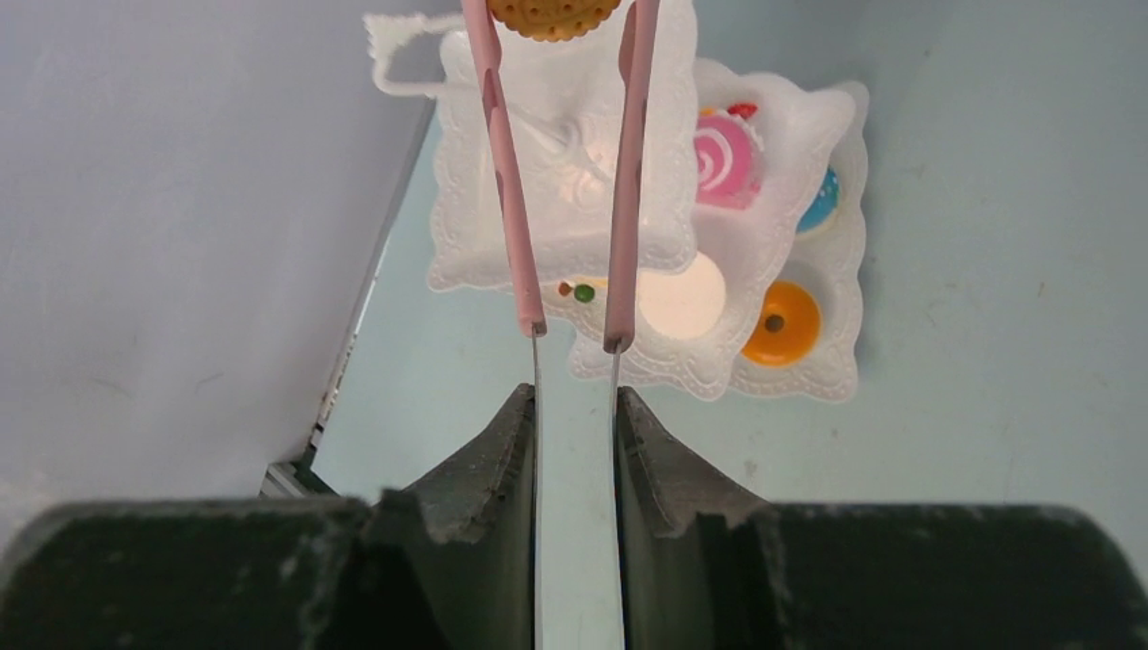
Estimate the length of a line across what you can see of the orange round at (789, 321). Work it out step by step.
Physical size ≈ 6.3 cm
Edges: (771, 366), (803, 288)
Apparent size = √((803 - 771)² + (366 - 288)²) = 84 px
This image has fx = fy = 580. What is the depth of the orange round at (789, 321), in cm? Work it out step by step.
Depth = focal length × physical size / apparent size = 580 × 6.3 / 84 = 43.5 cm
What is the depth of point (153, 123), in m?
0.550
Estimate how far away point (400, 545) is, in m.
0.042
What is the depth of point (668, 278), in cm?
35.4
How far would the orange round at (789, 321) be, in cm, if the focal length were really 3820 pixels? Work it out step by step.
Depth = focal length × physical size / apparent size = 3820 × 6.3 / 84 = 286.5 cm
